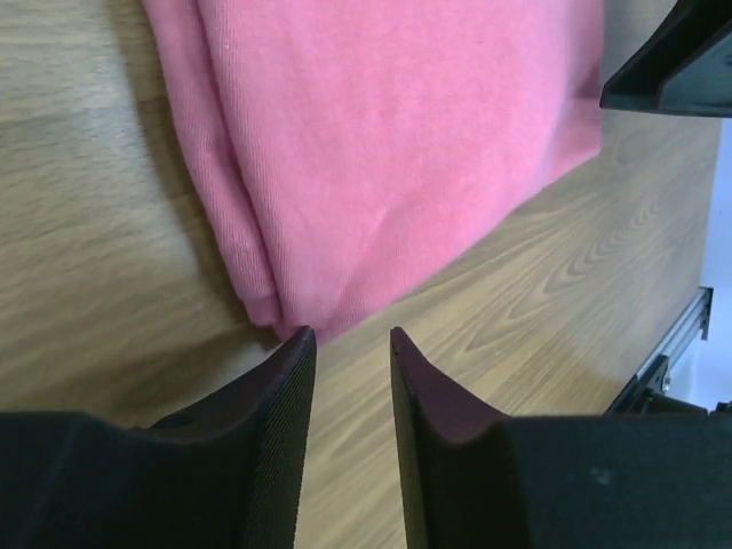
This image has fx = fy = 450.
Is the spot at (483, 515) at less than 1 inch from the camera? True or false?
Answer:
False
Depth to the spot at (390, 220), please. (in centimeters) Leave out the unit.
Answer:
17.2
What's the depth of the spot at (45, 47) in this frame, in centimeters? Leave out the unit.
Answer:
10.5
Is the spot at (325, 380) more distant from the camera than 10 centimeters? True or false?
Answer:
True
